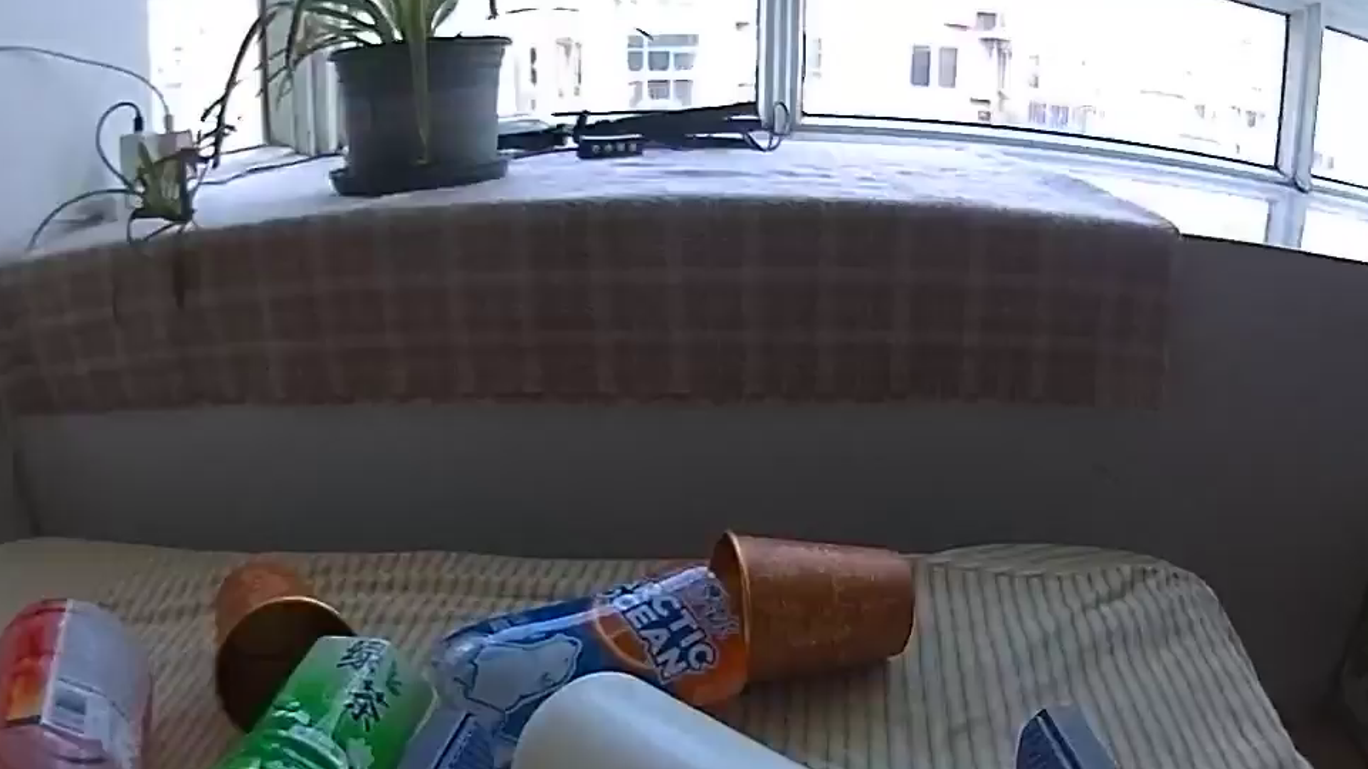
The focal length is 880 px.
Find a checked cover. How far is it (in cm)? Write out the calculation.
Position in the image: (572, 311)
Opposite edges: (582, 189), (584, 404)
Apparent span = sqrt((584 - 582)^2 + (404 - 189)^2) = 215 px
Real span: about 14.0 cm
Distance = focal length * real span / apparent span = 880 * 14.0 / 215 = 57.3 cm
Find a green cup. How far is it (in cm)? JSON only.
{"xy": [302, 754], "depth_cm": 26.9}
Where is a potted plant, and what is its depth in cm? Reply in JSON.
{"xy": [417, 106], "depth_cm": 55.4}
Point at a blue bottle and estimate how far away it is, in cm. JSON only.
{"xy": [572, 654], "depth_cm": 33.0}
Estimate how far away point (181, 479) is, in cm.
57.9
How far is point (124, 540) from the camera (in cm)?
59.6
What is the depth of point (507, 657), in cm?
31.8
